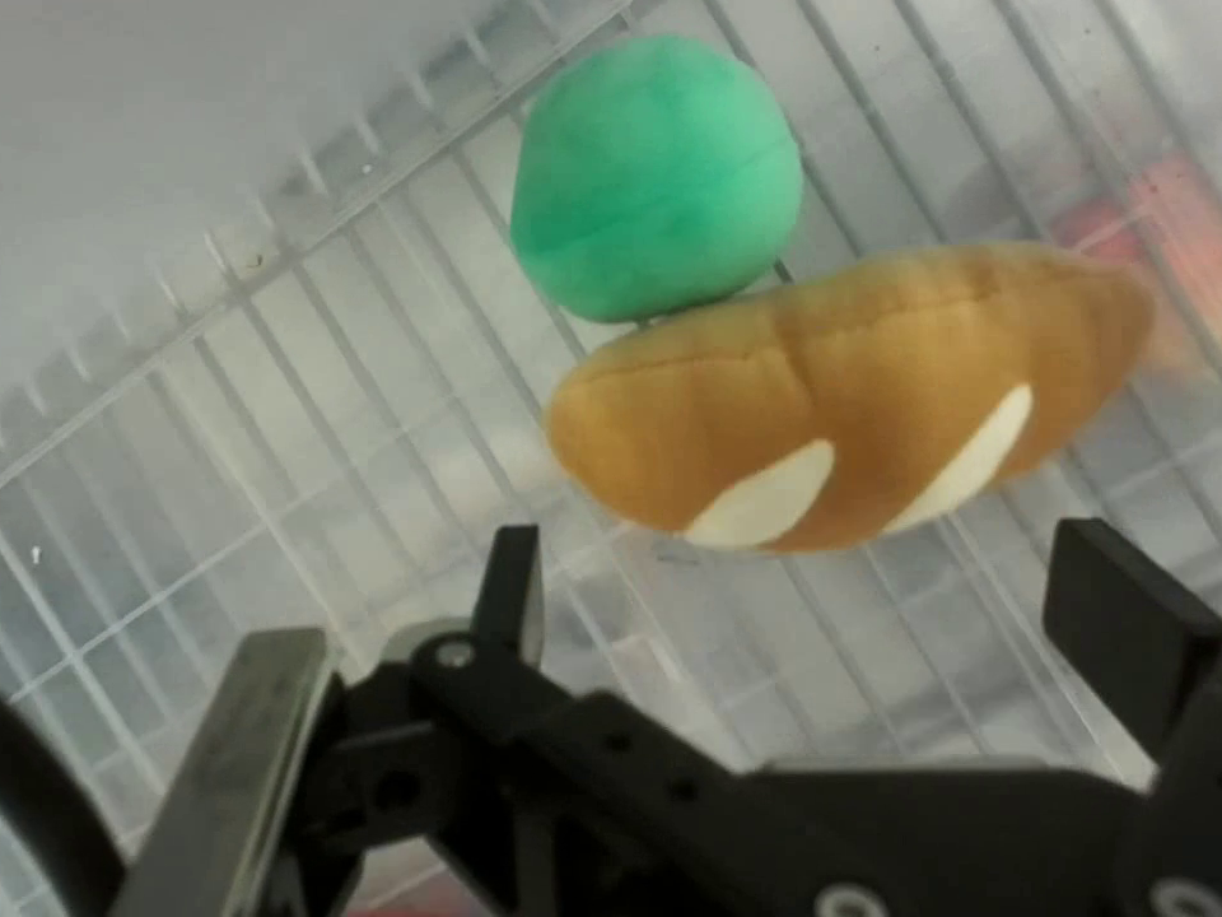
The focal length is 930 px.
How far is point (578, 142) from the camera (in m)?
0.210
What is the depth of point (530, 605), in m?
0.131
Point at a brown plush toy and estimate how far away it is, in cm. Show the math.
Location: (854, 394)
Opposite edges: (821, 277), (899, 530)
Span in pixels = sqrt((899 - 821)^2 + (530 - 277)^2) = 265 px
Physical span ≈ 6.0 cm
Distance = focal length * physical span / span in pixels = 930 * 6.0 / 265 = 21.1 cm
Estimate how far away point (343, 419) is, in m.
0.291
